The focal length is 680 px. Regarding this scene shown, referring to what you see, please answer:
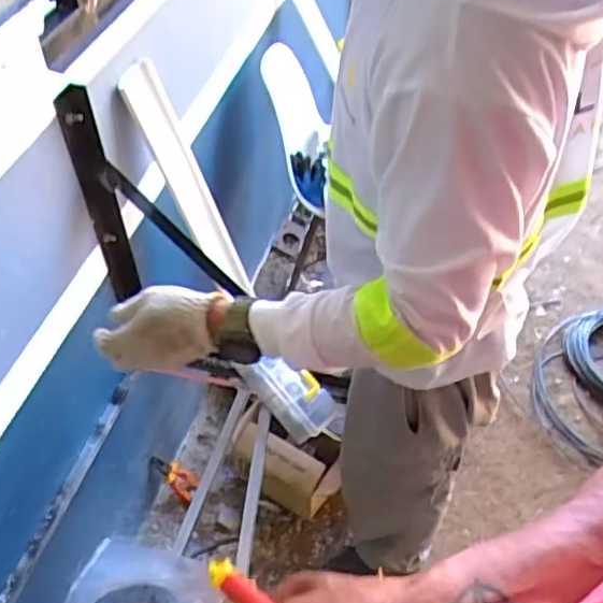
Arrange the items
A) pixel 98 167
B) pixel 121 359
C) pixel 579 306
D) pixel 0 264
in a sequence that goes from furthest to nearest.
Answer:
pixel 579 306 > pixel 98 167 > pixel 0 264 > pixel 121 359

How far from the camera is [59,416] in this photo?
1.206m

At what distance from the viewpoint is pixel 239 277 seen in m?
1.801

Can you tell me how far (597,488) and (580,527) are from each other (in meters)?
0.042

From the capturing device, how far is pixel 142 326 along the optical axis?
74.8cm

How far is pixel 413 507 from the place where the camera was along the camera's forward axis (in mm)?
1172

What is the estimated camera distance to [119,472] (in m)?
1.567

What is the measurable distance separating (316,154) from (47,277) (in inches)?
40.11

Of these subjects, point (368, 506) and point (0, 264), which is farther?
point (368, 506)

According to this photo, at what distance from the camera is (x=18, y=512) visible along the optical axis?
1.143 metres

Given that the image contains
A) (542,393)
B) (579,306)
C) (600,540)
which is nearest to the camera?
(600,540)

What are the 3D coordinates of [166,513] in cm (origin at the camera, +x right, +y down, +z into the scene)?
(-33.2, 51.9, 168.1)

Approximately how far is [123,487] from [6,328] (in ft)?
2.198

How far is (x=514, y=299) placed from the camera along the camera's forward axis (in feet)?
2.750

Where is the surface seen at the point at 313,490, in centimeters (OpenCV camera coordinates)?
(2.8, 45.2, 163.1)

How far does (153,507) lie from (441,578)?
4.457 ft

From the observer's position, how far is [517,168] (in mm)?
527

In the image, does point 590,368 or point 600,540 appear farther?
point 590,368

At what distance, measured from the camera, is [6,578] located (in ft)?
3.685

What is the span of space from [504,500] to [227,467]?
69.2cm

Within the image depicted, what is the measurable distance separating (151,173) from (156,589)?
72.3 centimetres

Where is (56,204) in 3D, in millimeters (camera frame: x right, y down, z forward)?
(-389, -154, 1085)

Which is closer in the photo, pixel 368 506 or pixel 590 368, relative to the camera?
pixel 368 506
